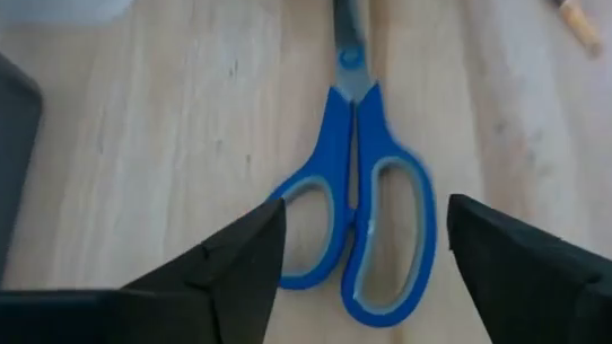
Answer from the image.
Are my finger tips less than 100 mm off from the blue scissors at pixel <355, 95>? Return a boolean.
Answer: true
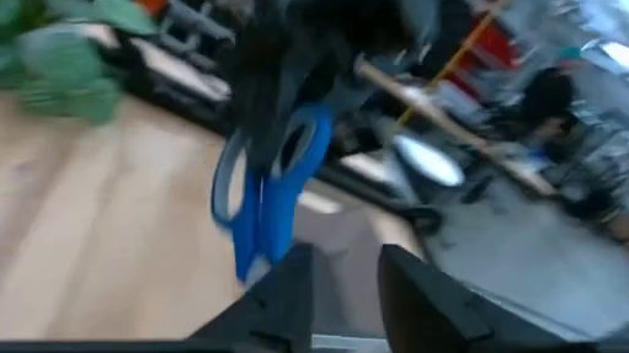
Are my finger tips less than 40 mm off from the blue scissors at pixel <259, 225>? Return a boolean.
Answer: false
